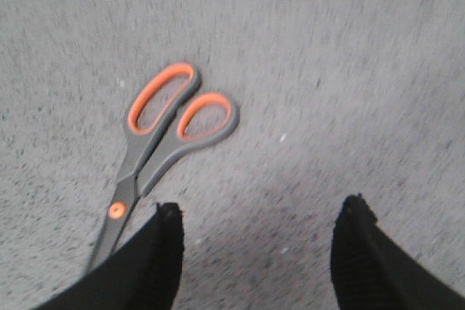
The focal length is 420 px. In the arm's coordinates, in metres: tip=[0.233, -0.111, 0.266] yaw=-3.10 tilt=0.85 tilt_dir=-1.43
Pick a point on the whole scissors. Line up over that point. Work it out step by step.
Whole scissors: at (157, 145)
Going straight down, the gripper lands at: (276, 290)
Gap right in the picture ≈ -0.084 m
Gap up in the picture ≈ 0.095 m
Picture right, in the arm's axes = (cos(yaw), sin(yaw)) = (cos(-3.10), sin(-3.10)) = (-0.999, -0.042)
Picture up, in the arm's axes = (-sin(yaw), cos(yaw)) = (0.042, -0.999)
Move = gap right × picture right + gap up × picture up = -0.084 × (-0.999, -0.042) + 0.095 × (0.042, -0.999) = (0.088, -0.091) m
Goal = tip + move = (0.233, -0.111) + (0.088, -0.091) = (0.321, -0.202) m
Distance to move = √(0.088² + (-0.091)²) = 0.127 m
Lined up already (within 0.02 m)? 0.127 ≥ 0.02, so no
